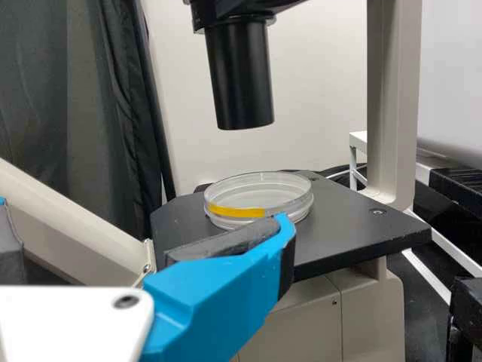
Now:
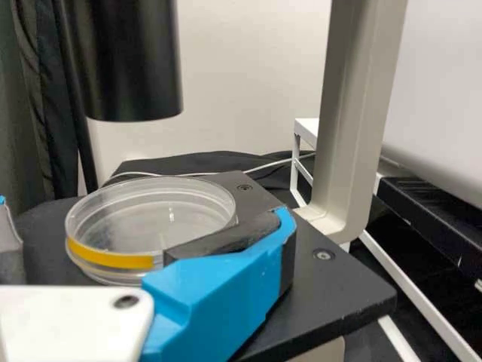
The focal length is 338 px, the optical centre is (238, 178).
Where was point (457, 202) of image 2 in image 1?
out of view
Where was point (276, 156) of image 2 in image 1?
[335, 170]
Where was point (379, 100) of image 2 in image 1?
[410, 101]
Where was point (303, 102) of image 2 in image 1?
[356, 118]
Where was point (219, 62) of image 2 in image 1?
[275, 92]
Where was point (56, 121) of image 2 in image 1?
[144, 155]
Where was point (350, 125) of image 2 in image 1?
[390, 121]
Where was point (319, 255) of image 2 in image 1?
[374, 212]
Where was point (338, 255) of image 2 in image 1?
[388, 211]
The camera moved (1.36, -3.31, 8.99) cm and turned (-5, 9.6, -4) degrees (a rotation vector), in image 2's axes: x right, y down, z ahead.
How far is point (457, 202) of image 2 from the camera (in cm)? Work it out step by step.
Same point in image 1: out of view, so can't triangulate
Depth by eye ≈ 30.2 cm
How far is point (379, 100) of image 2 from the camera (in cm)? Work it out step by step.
Same point in image 1: (410, 101)
Lens distortion: small
Corrected for the turn = (410, 101) rotated by (5, -9.6, 4) degrees = (352, 86)
Shift in x = 352 − 379 = -27 px
Pixels from centre = 352 − 238 = 114 px
Depth = (focal length × move right − pixels from centre × move ahead) ÷ shift = (338 × 1.36 − 114 × 8.99) ÷ (-27) = (459.68 − 1024.86) ÷ (-27) = -565.18 ÷ (-27) = 20.9 cm
